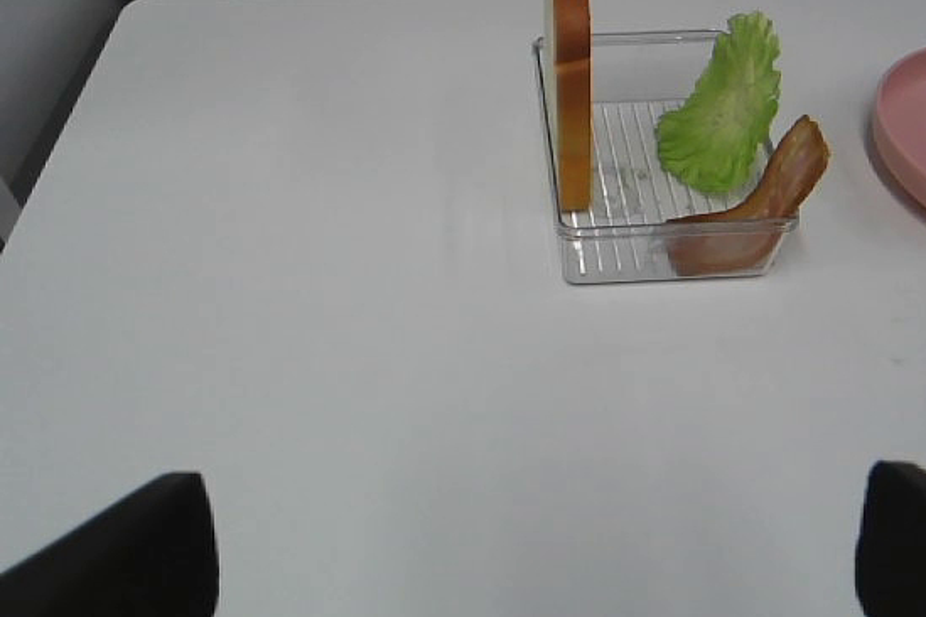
Depth-wise, along the approach, the bread slice seen at x=567, y=27 lies in front of the fingers by 37 cm.
Laterally, the bread slice seen at x=567, y=27 lies away from the gripper tips by 2 cm right.
